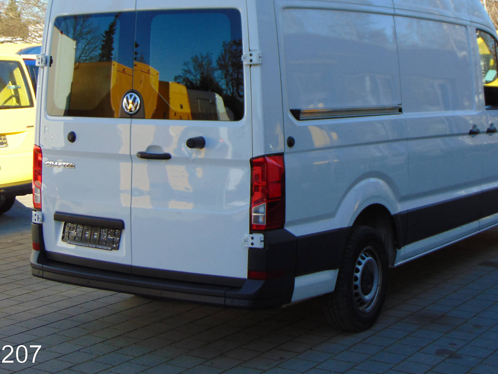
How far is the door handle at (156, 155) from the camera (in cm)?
545.8
